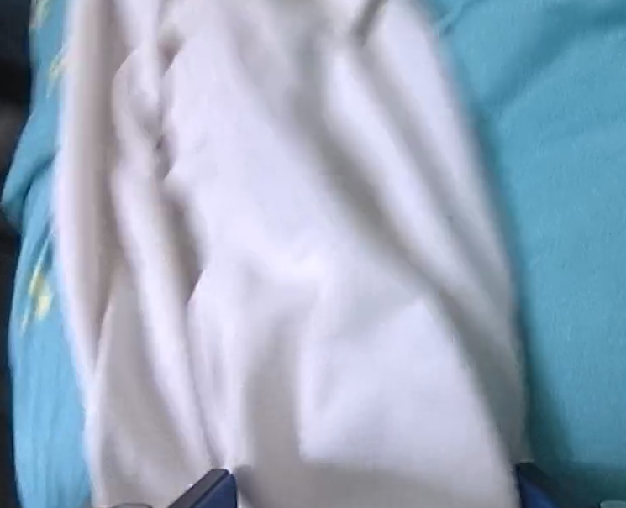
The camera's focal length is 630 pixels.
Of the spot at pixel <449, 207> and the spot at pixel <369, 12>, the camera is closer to the spot at pixel <449, 207>.
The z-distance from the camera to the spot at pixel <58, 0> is 52.5 cm.
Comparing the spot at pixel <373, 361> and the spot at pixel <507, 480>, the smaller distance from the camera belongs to the spot at pixel <507, 480>.
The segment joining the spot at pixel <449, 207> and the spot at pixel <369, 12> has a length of 8.0 cm.
